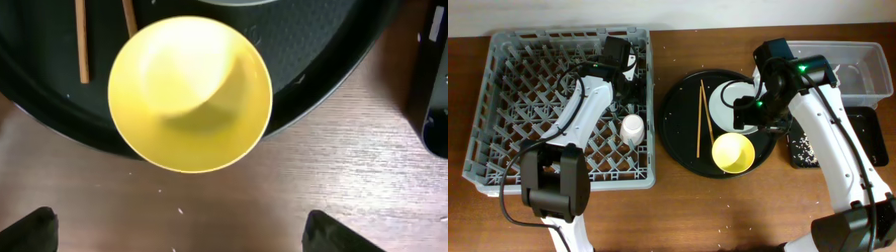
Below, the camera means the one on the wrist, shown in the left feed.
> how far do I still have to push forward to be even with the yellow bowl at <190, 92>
~18.9 cm
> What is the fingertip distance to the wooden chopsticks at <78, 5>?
~22.1 cm
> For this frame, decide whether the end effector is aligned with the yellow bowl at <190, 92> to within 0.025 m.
No
